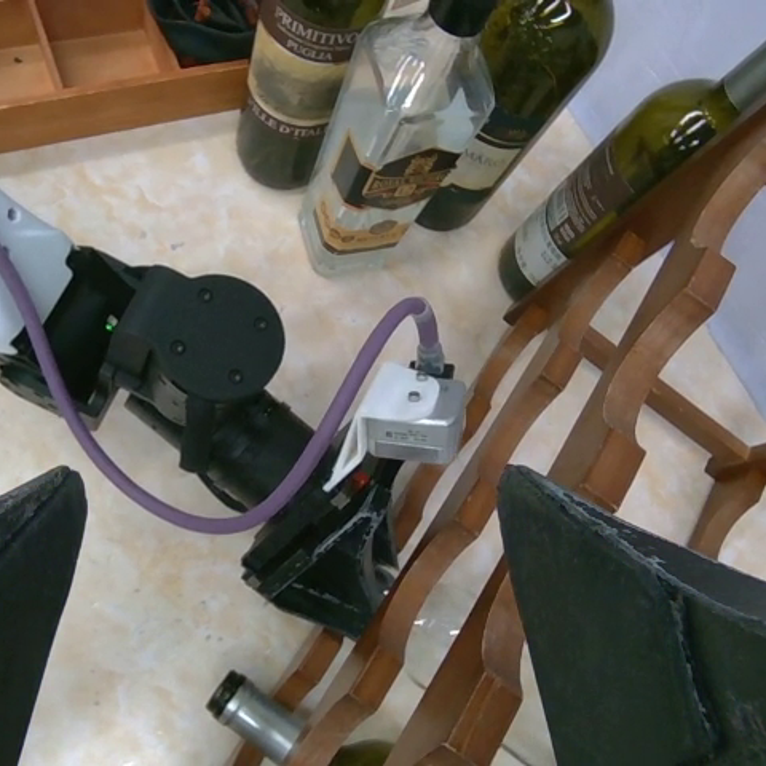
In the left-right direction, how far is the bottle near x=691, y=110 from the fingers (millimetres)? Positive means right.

+217

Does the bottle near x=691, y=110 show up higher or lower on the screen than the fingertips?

higher

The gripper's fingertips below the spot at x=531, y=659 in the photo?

no

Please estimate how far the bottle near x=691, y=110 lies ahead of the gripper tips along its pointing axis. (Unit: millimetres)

282

